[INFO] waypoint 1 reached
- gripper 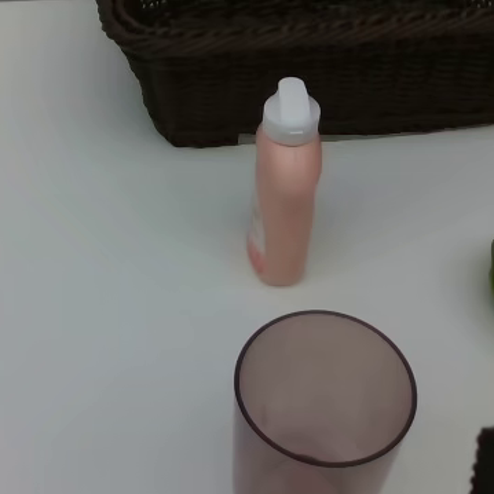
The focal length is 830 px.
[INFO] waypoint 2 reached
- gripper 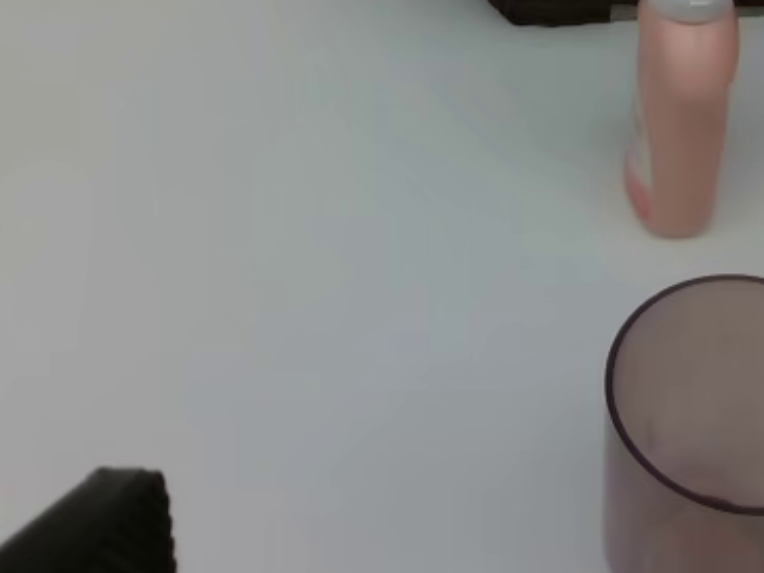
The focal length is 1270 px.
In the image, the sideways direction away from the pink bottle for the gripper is left.
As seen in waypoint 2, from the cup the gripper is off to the left.
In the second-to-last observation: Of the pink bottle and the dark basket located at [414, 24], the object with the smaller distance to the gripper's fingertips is the pink bottle.
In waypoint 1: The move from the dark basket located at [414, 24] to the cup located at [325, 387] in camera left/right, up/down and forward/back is 65 millimeters to the left, 187 millimeters down and 97 millimeters back.
